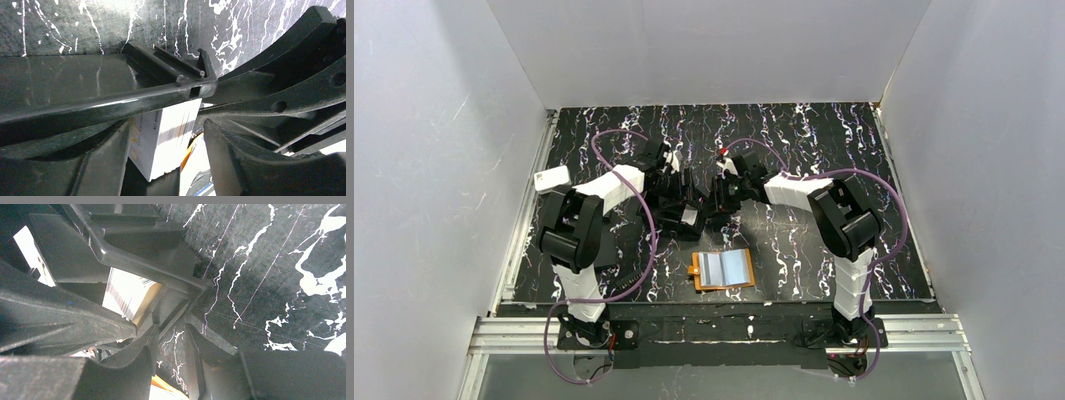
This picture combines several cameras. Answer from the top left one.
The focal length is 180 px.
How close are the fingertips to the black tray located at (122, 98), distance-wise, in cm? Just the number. 7.2
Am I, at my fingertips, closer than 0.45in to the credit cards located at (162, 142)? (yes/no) no
